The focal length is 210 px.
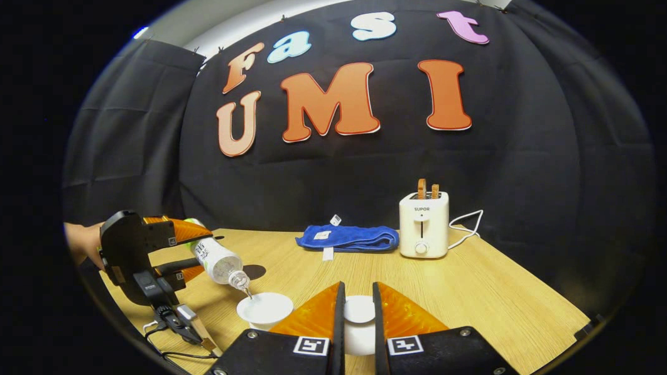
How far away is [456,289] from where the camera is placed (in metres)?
0.257

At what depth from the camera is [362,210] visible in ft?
2.226

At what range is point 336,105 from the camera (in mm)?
646

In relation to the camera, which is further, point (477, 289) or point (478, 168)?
point (478, 168)

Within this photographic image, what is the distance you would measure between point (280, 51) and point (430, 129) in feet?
2.615

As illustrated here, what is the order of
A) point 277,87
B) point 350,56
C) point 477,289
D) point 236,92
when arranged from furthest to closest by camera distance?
point 236,92 → point 277,87 → point 350,56 → point 477,289

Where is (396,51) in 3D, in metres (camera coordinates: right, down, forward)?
(0.204, -0.559, 0.533)

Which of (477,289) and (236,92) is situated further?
(236,92)

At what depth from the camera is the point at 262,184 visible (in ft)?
2.578

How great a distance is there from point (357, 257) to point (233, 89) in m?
1.043

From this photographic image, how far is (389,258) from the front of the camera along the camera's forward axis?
0.458 m

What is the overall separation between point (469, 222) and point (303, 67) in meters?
0.914

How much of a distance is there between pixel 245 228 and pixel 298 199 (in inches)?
13.05

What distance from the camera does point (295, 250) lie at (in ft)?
1.920

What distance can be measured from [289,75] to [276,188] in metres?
0.537

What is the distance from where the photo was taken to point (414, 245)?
0.415 m

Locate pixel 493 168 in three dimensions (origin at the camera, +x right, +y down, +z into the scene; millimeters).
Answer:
(486, -73, 470)

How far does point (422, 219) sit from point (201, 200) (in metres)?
1.068

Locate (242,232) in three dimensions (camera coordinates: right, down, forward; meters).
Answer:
(-0.423, 0.229, 0.837)

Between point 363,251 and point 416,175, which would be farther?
point 416,175

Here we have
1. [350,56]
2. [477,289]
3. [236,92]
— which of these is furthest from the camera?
[236,92]

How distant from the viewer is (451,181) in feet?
1.802

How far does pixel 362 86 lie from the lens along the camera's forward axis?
601mm
